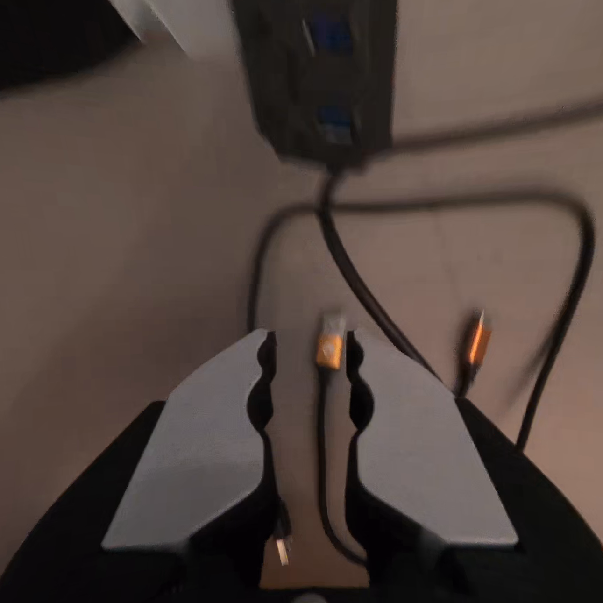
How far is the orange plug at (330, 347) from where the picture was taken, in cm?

Estimated at 22.2 cm.

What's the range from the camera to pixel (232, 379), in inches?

4.0 in, roughly.

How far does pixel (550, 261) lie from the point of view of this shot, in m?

About 0.215 m from the camera.

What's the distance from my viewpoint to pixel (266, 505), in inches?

It's roughly 2.7 in from the lens.

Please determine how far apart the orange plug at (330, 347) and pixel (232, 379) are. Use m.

About 0.127 m, straight-line.

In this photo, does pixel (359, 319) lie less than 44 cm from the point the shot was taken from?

Yes

